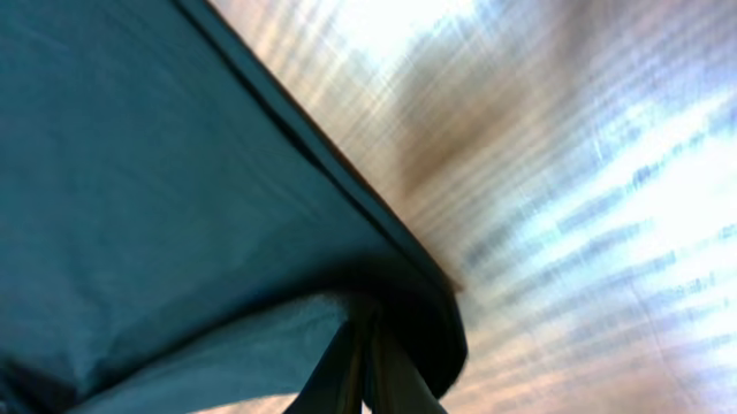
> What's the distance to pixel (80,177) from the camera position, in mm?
I'd estimate 137 mm.
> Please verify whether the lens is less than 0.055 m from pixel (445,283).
no
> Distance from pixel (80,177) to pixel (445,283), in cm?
Just about 13.7 cm.
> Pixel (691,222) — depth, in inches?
Depth: 3.3 in.
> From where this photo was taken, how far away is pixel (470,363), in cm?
Estimated at 13.8 cm.
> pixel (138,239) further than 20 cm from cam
no
